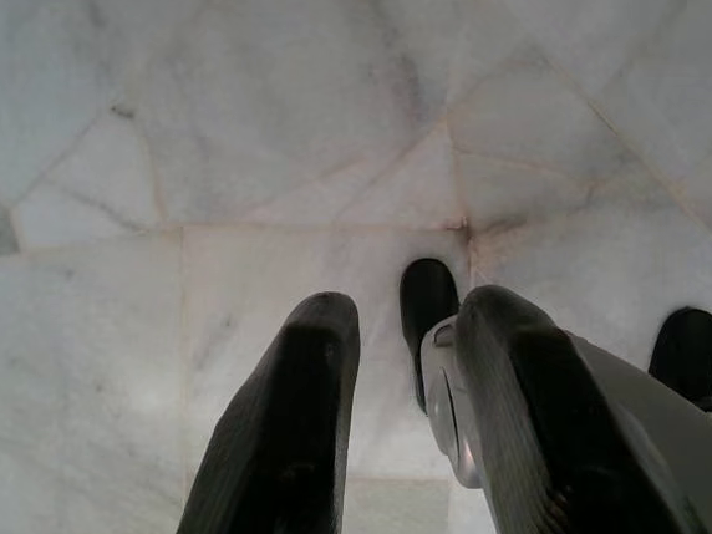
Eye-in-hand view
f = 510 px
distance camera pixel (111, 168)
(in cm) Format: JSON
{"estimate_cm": 68.4}
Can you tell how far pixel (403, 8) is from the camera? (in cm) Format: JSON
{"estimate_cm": 65.2}
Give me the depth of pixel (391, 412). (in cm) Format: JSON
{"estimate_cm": 65.7}
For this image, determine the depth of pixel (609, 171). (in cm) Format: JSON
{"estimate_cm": 63.4}
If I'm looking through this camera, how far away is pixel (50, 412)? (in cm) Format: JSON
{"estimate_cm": 70.1}
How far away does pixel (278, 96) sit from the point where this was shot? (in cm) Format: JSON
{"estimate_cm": 66.4}
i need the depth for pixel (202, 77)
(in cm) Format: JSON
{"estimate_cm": 67.3}
